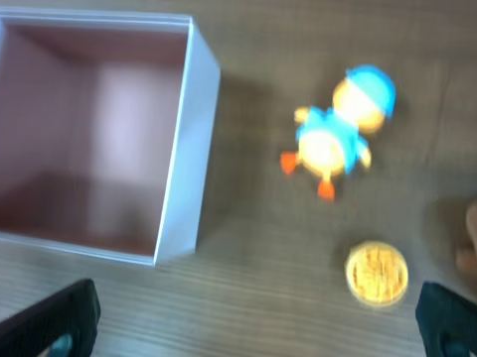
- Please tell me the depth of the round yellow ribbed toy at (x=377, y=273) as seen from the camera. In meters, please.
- The round yellow ribbed toy at (x=377, y=273) is at a depth of 0.277 m.
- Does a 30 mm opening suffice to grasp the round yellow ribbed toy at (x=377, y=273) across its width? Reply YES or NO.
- NO
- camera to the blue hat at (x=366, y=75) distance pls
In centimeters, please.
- In camera coordinates, the blue hat at (x=366, y=75) has a depth of 27.7 cm.
